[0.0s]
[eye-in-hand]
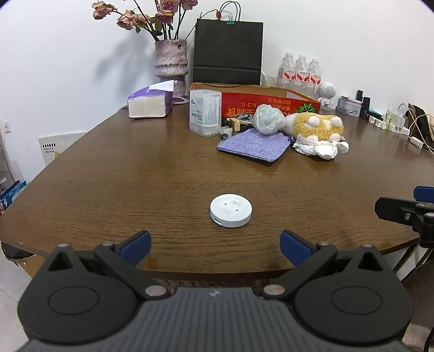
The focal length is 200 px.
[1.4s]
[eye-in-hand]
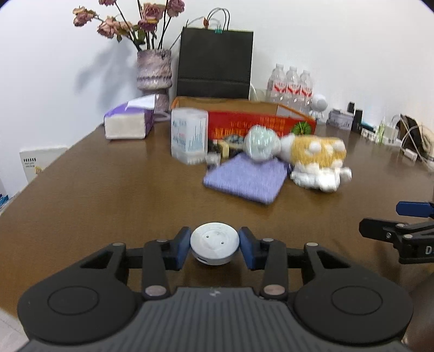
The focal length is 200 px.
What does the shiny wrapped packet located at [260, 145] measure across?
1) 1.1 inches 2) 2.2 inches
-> 2
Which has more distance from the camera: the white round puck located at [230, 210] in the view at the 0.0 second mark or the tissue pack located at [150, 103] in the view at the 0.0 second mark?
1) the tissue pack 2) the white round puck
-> 1
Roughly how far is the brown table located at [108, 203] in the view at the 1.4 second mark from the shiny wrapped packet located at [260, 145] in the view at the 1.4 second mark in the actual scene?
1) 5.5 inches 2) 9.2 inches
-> 2
